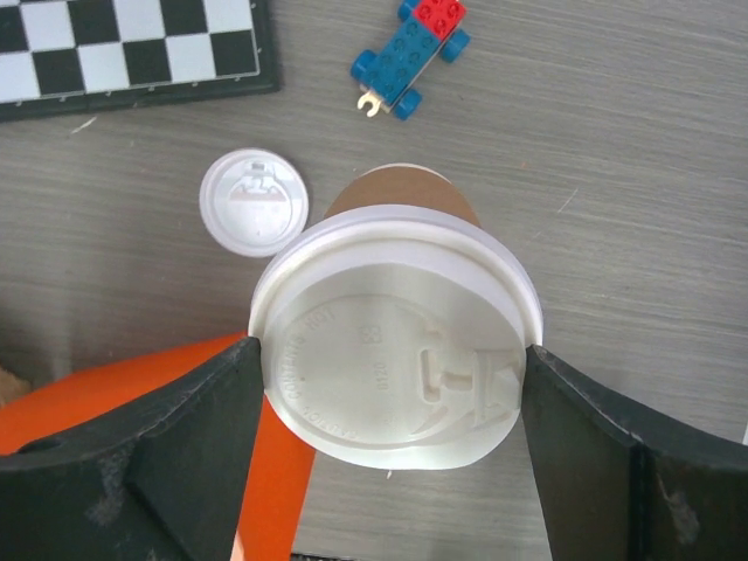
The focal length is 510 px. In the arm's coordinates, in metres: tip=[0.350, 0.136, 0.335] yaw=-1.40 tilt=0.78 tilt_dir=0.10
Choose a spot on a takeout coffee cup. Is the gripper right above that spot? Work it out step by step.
Takeout coffee cup: at (395, 350)
Spot straight below the gripper: (391, 348)
Offset right in the picture: about 0.001 m
Offset up in the picture: about 0.003 m
Picture right, in the arm's axes = (cos(yaw), sin(yaw)) = (cos(-1.40), sin(-1.40)) = (0.170, -0.985)
Picture up, in the arm's axes = (-sin(yaw), cos(yaw)) = (0.985, 0.170)
Move = offset right * picture right + offset up * picture up = 0.001 * (0.170, -0.985) + 0.003 * (0.985, 0.170) = (0.003, 0.000) m
Target = tip + move = (0.350, 0.136) + (0.003, 0.000) = (0.353, 0.136) m
Length of the move = sqrt(0.003^2 + 0.000^2) = 0.003 m
Lined up (within 0.02 m)? 0.003 < 0.02, so yes
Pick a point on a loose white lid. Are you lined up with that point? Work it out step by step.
Loose white lid: at (253, 201)
Spot straight below the gripper: (391, 348)
Offset right in the picture: about -0.106 m
Offset up in the picture: about 0.066 m
Picture right, in the arm's axes = (cos(yaw), sin(yaw)) = (cos(-1.40), sin(-1.40)) = (0.170, -0.985)
Picture up, in the arm's axes = (-sin(yaw), cos(yaw)) = (0.985, 0.170)
Move = offset right * picture right + offset up * picture up = -0.106 * (0.170, -0.985) + 0.066 * (0.985, 0.170) = (0.047, 0.116) m
Target = tip + move = (0.350, 0.136) + (0.047, 0.116) = (0.397, 0.252) m
Length of the move = sqrt(0.047^2 + 0.116^2) = 0.125 m
Lined up (within 0.02 m)? 0.125 >= 0.02, so no
